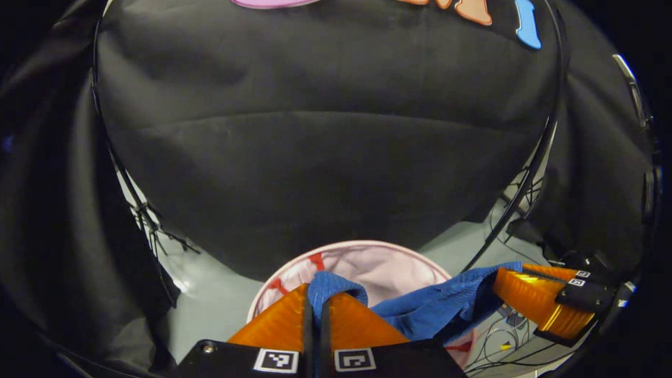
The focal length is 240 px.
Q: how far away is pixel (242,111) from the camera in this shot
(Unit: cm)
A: Roughly 44.0 cm from the viewpoint.
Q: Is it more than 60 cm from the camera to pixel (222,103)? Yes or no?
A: no
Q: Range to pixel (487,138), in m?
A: 0.556 m or so.
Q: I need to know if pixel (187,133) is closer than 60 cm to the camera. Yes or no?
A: yes
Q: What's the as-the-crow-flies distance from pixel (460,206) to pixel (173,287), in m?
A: Somewhere around 1.106 m.
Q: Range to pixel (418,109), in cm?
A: Maybe 49.9 cm.
